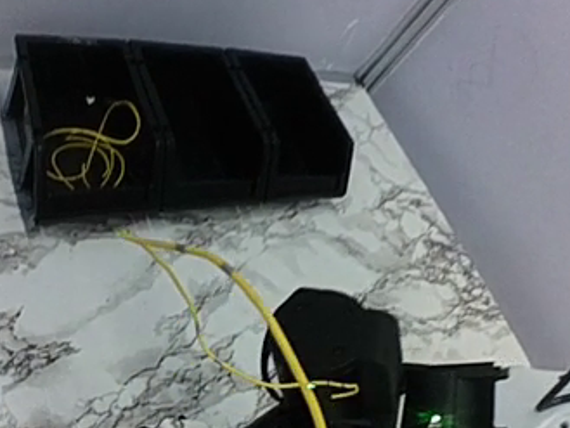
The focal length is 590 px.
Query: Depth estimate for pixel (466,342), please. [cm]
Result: About 68.7 centimetres.
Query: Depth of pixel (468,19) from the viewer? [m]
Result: About 0.819 metres.
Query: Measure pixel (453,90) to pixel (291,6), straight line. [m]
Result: About 0.288 metres.
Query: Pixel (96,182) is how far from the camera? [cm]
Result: About 54.6 centimetres.
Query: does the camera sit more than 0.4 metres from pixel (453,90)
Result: Yep.
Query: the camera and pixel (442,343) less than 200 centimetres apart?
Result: Yep.
